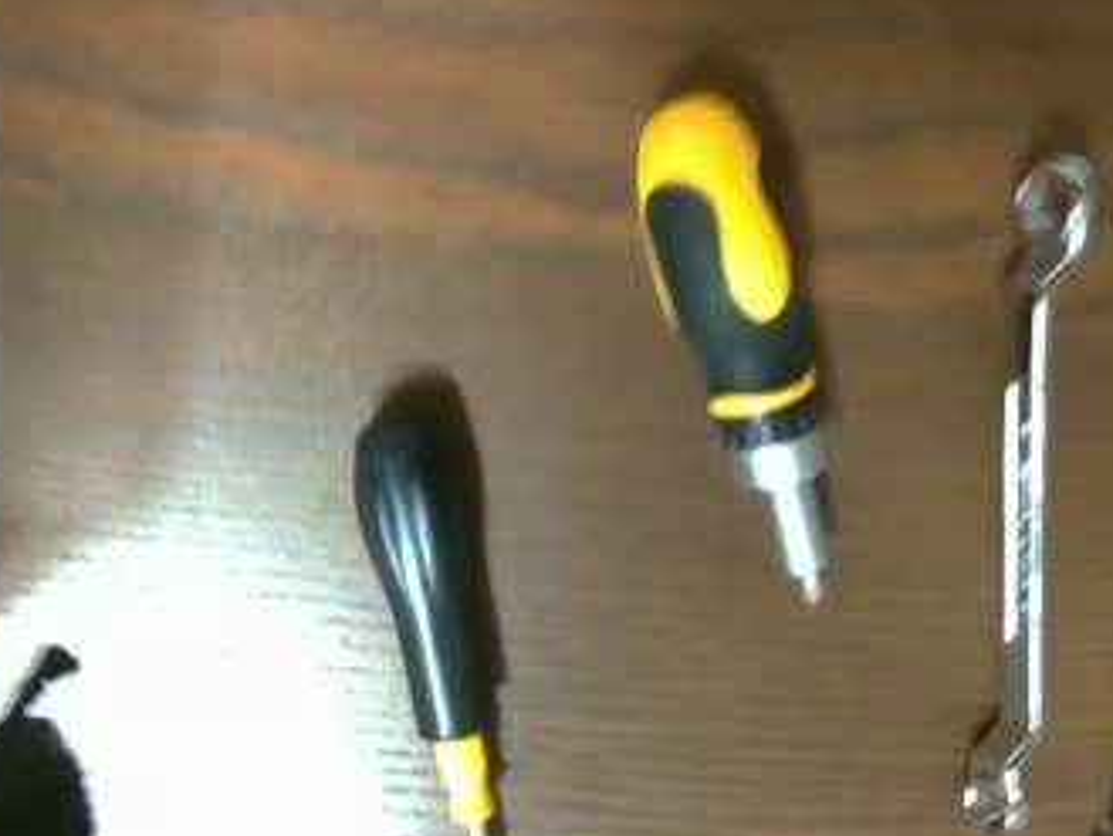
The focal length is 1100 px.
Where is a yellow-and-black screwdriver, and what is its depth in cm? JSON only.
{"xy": [715, 242], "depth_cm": 22.6}
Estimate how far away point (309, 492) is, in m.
0.26
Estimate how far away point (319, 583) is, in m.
0.26
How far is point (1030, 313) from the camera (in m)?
0.26
